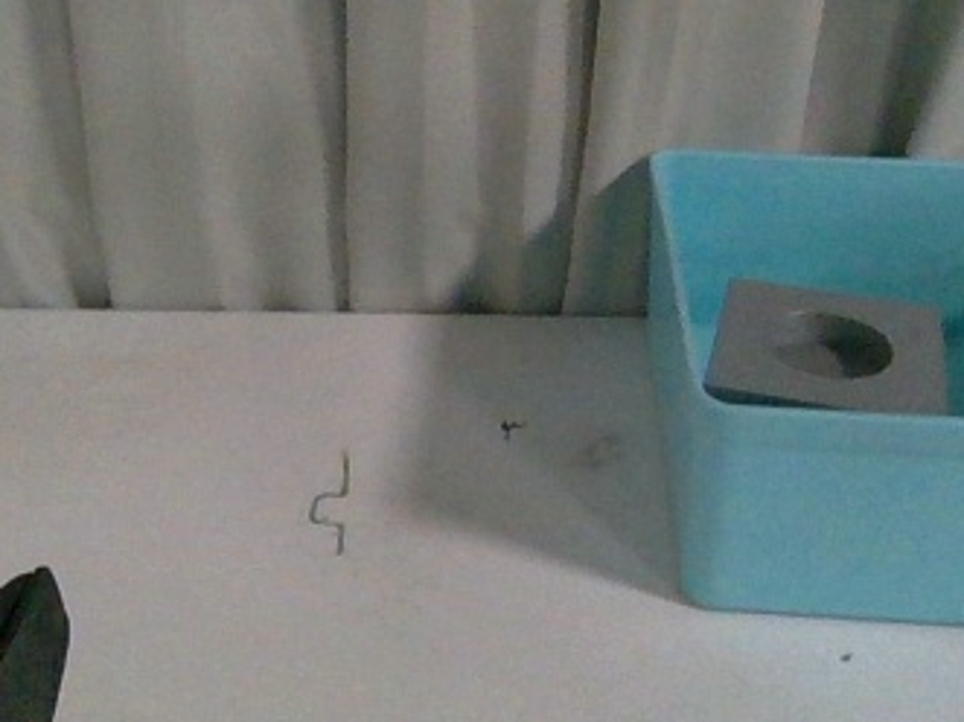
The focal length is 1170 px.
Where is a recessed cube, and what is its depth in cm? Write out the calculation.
Pixel: (819, 350)
Edges: (718, 339), (941, 356)
Apparent size = √((941 - 718)² + (356 - 339)²) = 224 px
True size ≈ 8.9 cm
Distance = focal length × true size / apparent size = 1170 × 8.9 / 224 = 46.5 cm
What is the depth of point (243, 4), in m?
0.556
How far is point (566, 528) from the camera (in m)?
0.507
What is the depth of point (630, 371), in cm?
60.8
